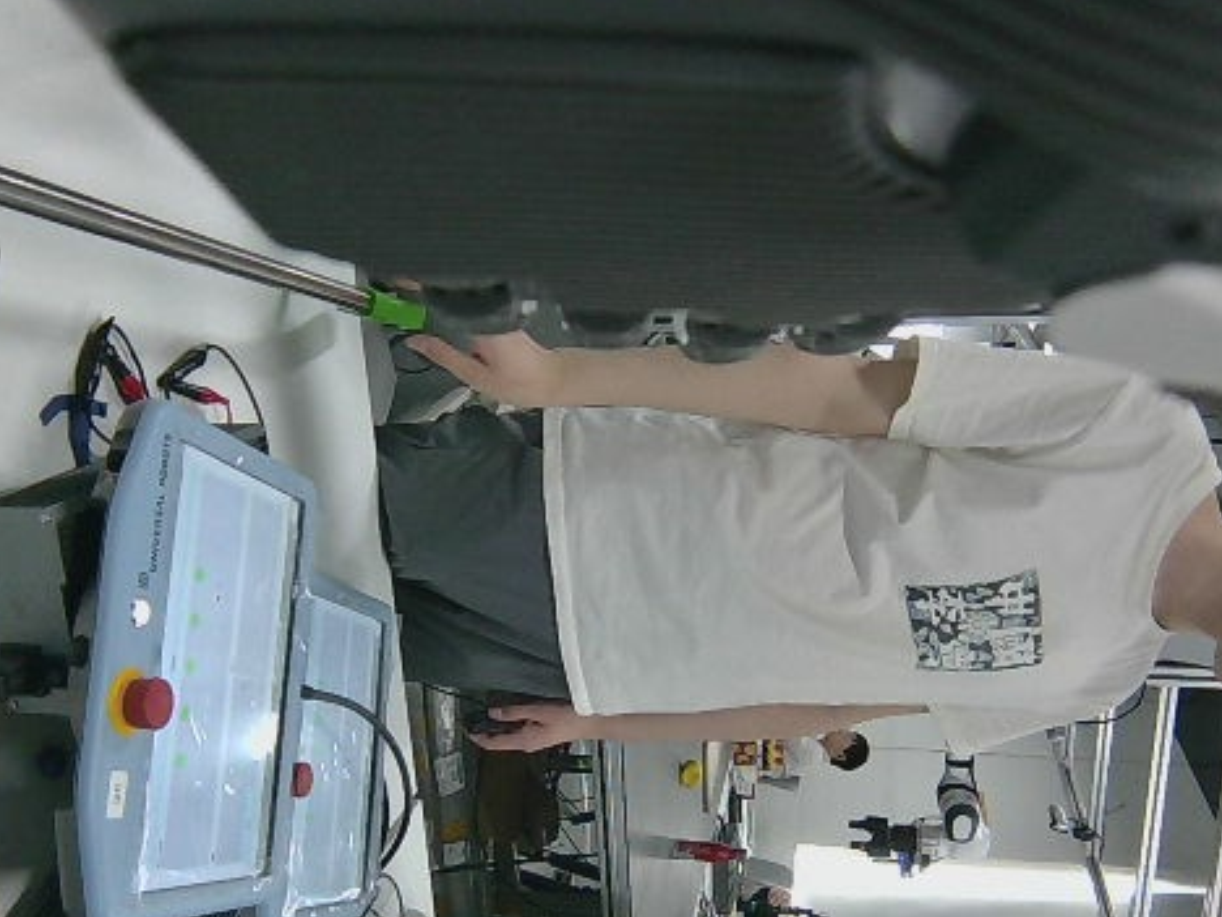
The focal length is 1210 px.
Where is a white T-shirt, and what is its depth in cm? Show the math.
Position in the image: (956, 568)
Edges: (547, 504), (1155, 567)
Apparent size = sqrt((1155 - 547)^2 + (567 - 504)^2) = 611 px
Actual size: about 53.7 cm
Depth = focal length * actual size / apparent size = 1210 * 53.7 / 611 = 106.3 cm
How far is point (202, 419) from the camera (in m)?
0.785
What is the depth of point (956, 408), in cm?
103.7
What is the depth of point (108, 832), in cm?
64.0
